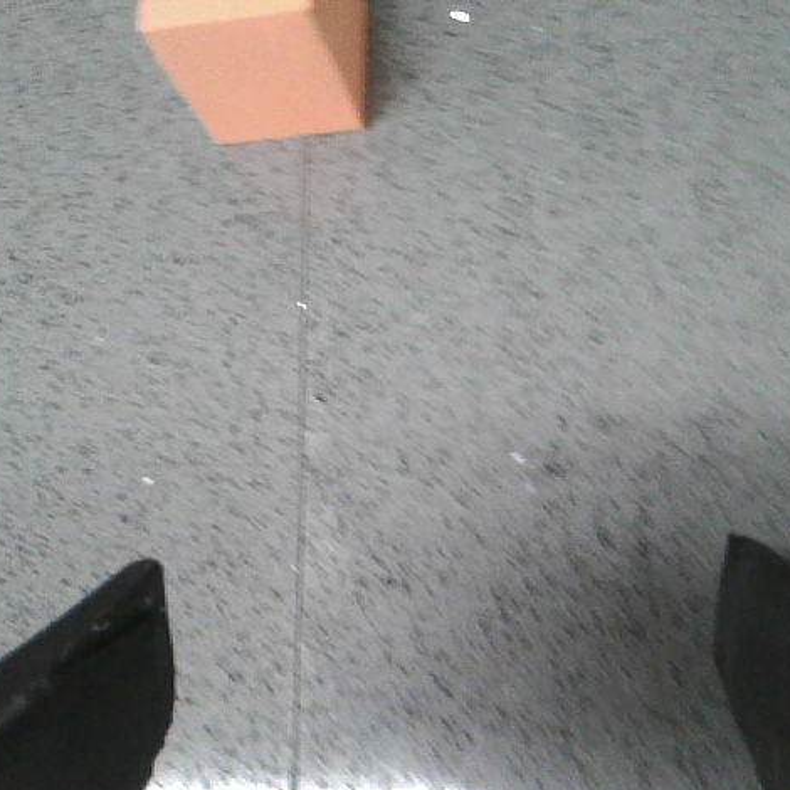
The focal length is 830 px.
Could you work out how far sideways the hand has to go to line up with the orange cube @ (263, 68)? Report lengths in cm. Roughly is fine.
6 centimeters to the left
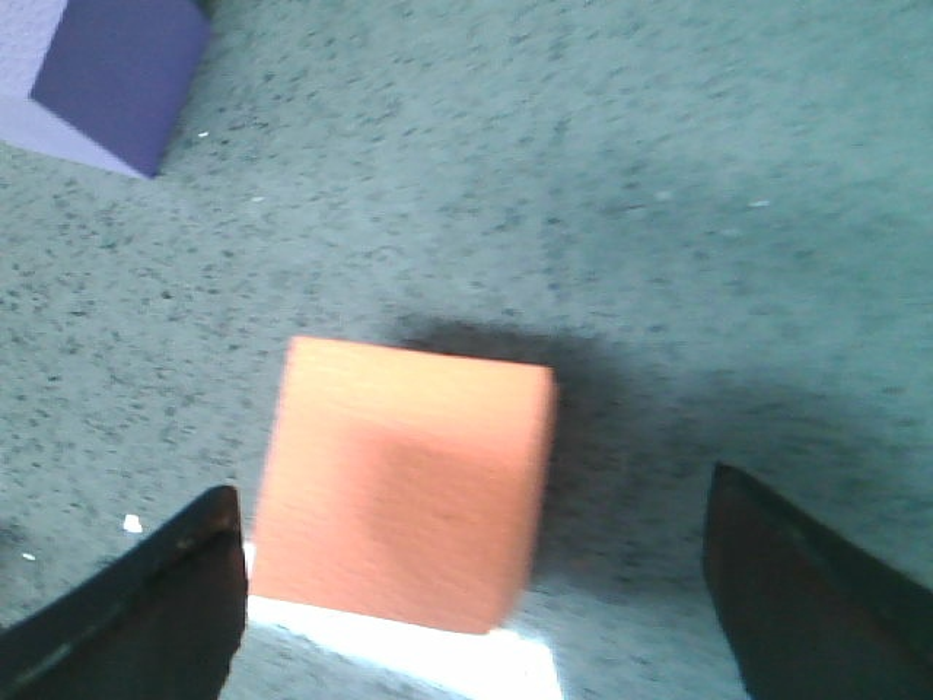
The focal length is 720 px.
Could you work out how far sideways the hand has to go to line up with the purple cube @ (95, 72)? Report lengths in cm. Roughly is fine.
11 centimeters to the left
